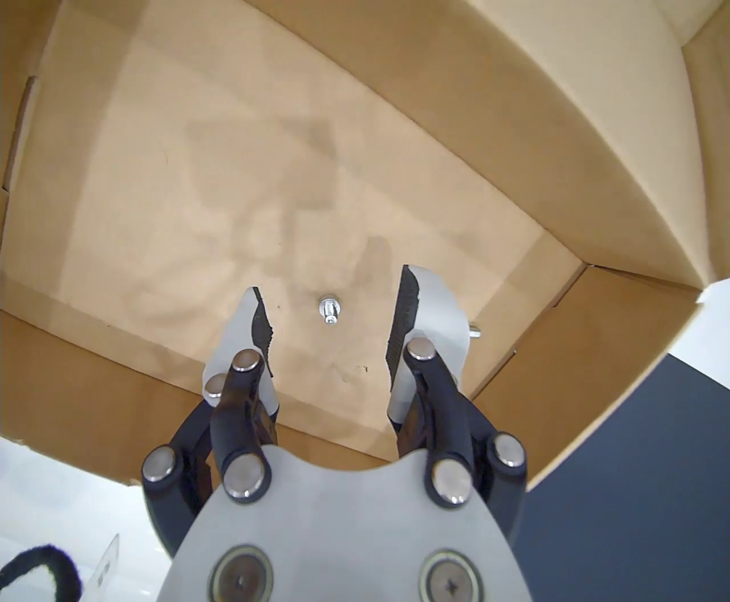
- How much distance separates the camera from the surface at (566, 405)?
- 14.1 cm
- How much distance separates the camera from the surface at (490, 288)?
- 16.7 cm
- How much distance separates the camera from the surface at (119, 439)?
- 13.2 cm
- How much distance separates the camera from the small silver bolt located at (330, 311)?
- 15.7 cm
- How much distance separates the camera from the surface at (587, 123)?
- 7.6 cm
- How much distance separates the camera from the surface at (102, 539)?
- 23.7 cm
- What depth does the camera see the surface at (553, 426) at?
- 14.2 cm
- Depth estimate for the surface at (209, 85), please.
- 11.9 cm
